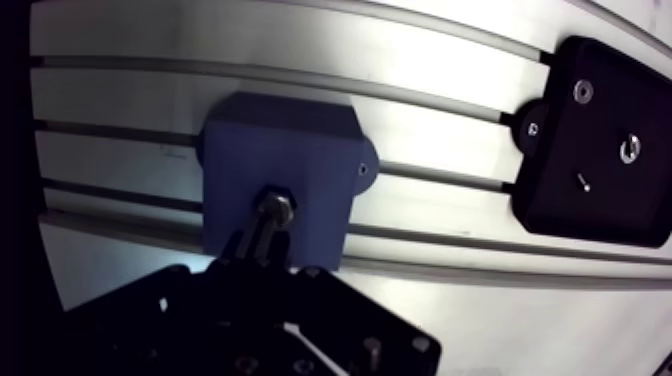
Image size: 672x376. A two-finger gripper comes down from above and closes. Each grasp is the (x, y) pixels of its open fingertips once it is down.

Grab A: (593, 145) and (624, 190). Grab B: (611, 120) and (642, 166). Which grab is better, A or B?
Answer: B

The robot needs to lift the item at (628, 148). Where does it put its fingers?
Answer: [[615, 171], [637, 122]]

